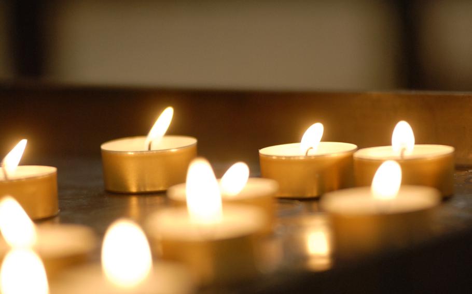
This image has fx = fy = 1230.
What is the Euclidean distance between the tea light candle at pixel x=208, y=232 and the metal candle cup at pixel x=378, y=219, in meters? -> About 0.058 m apart.
What width must the gripper clear to close on the tea light candle at pixel x=208, y=232, in meters? -> Maybe 0.034 m.
